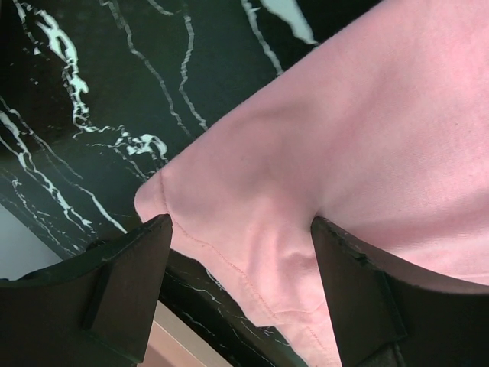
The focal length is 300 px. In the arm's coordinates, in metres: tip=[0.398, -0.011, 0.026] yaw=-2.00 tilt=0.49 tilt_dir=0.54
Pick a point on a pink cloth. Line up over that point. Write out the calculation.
Pink cloth: at (367, 138)
Going straight down, the gripper lands at: (248, 215)
Error right in the image: about 0.048 m
Error up in the image: about 0.052 m
Image right, in the arm's axes = (cos(yaw), sin(yaw)) = (cos(-2.00), sin(-2.00)) = (-0.416, -0.909)
Image up, in the arm's axes = (-sin(yaw), cos(yaw)) = (0.909, -0.416)
Move = error right * image right + error up * image up = 0.048 * (-0.416, -0.909) + 0.052 * (0.909, -0.416) = (0.027, -0.065) m
Target = tip + move = (0.398, -0.011) + (0.027, -0.065) = (0.425, -0.076) m
Length of the move = sqrt(0.027^2 + (-0.065)^2) = 0.070 m
Already lined up (within 0.02 m)? 0.070 >= 0.02, so no
